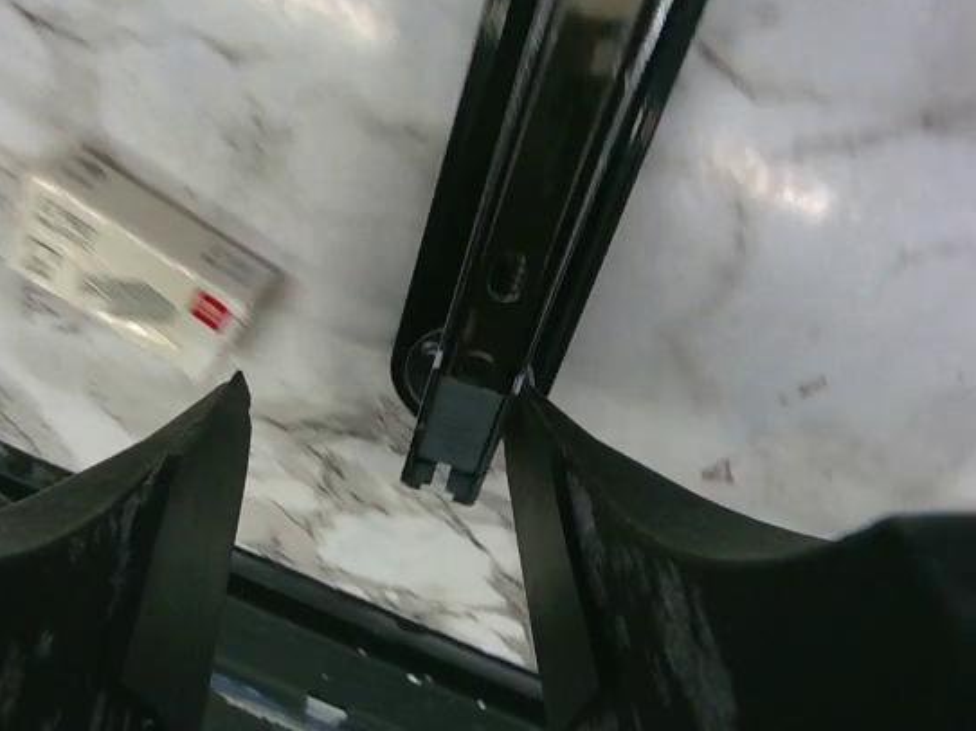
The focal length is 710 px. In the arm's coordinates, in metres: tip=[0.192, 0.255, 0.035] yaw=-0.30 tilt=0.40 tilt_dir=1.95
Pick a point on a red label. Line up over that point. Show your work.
Red label: pixel (209, 308)
Spot straight below the gripper: (390, 363)
Gap right in the picture ≈ -0.039 m
Gap up in the picture ≈ 0.013 m
Picture right, in the arm's axes = (cos(yaw), sin(yaw)) = (cos(-0.30), sin(-0.30)) = (0.955, -0.296)
Picture up, in the arm's axes = (-sin(yaw), cos(yaw)) = (0.296, 0.955)
Move = gap right · picture right + gap up · picture up = -0.039 · (0.955, -0.296) + 0.013 · (0.296, 0.955) = (-0.033, 0.024) m
Goal = tip + move = (0.192, 0.255) + (-0.033, 0.024) = (0.159, 0.279) m
Distance to move = √((-0.033)² + 0.024²) = 0.041 m
Lined up before the move (within 0.02 m)? 0.041 ≥ 0.02, so no
